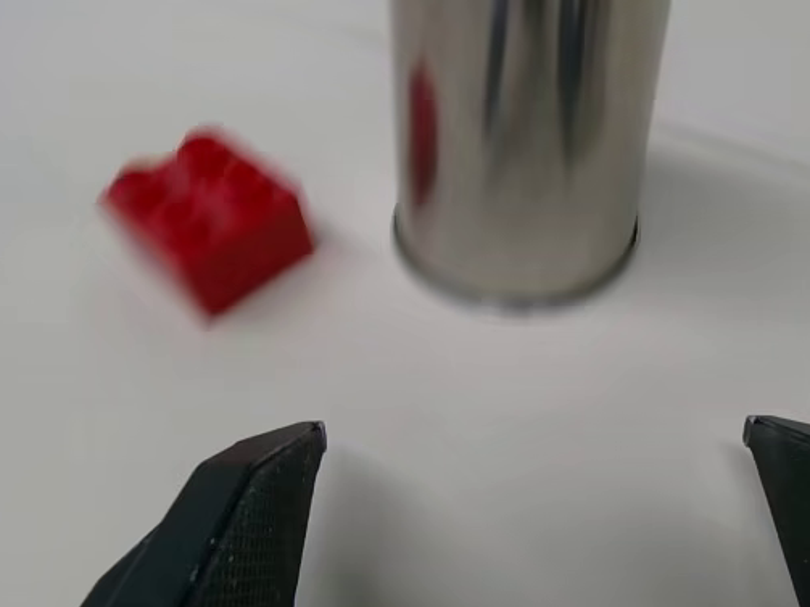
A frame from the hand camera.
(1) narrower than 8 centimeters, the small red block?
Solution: Yes.
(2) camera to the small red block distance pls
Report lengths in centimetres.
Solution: 14.4 centimeters.
